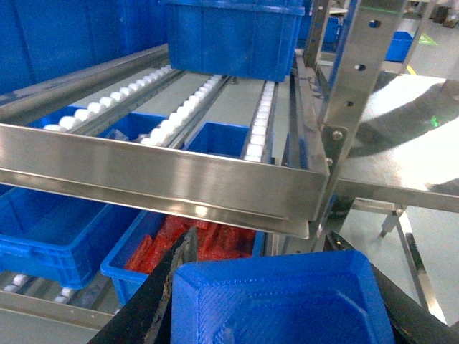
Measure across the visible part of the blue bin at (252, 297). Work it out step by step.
Actual span ≈ 4.6 cm
Opposite edges: (172, 297), (381, 297)
Span in the image = 381 − 172 = 209 px
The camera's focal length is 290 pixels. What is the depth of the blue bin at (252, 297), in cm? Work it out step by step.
Distance = focal length × actual span ÷ span in the image = 290 × 4.6 ÷ 209 = 6.4 cm
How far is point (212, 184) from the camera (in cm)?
34.4
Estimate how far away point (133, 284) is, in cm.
66.7
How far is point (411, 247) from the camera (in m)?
1.15
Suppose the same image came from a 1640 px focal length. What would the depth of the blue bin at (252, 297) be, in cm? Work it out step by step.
Distance = focal length × actual span ÷ span in the image = 1640 × 4.6 ÷ 209 = 36.1 cm
